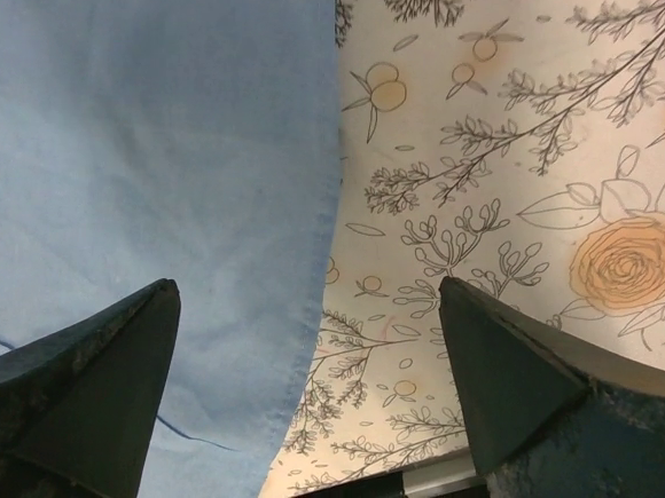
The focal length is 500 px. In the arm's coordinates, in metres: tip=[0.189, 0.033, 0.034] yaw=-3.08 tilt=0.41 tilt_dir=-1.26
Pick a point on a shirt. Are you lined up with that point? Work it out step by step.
Shirt: at (48, 120)
Spot straight below the gripper: (315, 252)
Gap right in the picture ≈ -0.089 m
Gap up in the picture ≈ 0.043 m
Picture right, in the arm's axes = (cos(yaw), sin(yaw)) = (cos(-3.08), sin(-3.08)) = (-0.998, -0.062)
Picture up, in the arm's axes = (-sin(yaw), cos(yaw)) = (0.062, -0.998)
Move = gap right × picture right + gap up × picture up = -0.089 × (-0.998, -0.062) + 0.043 × (0.062, -0.998) = (0.091, -0.037) m
New position = tip + move = (0.189, 0.033) + (0.091, -0.037) = (0.280, -0.004) m
Length of the move = √(0.091² + (-0.037)²) = 0.098 m
Lined up (within 0.02 m)? 0.098 ≥ 0.02, so no
